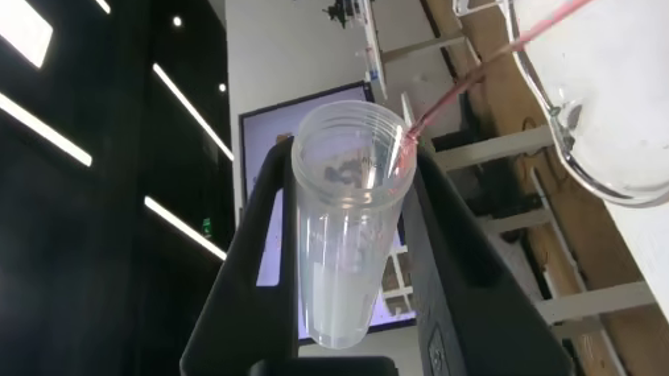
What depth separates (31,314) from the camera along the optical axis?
3337 millimetres

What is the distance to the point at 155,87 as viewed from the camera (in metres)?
5.08

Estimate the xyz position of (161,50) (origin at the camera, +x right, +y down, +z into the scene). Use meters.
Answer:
(-2.221, -1.763, 5.286)

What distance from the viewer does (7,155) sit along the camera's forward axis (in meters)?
3.36

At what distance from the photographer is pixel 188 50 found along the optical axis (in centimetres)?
575.9

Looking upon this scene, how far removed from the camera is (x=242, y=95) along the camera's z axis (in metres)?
3.96

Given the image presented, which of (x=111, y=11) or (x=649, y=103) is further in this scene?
(x=111, y=11)

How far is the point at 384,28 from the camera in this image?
418.2 cm

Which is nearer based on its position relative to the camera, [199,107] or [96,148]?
[96,148]

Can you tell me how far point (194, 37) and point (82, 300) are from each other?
3833mm

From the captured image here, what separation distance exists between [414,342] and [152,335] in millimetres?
2986

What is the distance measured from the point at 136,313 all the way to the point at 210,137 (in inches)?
100.58

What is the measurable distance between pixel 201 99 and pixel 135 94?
117.6 cm

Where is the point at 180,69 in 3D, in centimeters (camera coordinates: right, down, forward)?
(-207.3, -159.4, 555.1)

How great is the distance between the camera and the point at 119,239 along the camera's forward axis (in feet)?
13.98

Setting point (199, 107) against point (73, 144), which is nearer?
point (73, 144)

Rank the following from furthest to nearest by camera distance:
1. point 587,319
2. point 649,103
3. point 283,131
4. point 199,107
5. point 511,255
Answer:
1. point 199,107
2. point 283,131
3. point 511,255
4. point 587,319
5. point 649,103

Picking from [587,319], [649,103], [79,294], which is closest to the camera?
[649,103]

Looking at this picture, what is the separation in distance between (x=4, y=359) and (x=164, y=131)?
284.7 cm

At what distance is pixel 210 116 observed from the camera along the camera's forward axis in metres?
5.94

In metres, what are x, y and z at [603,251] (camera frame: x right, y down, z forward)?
(1.199, 0.281, 1.970)

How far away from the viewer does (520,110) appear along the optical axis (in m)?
2.47

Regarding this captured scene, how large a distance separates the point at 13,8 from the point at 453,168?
412.9cm
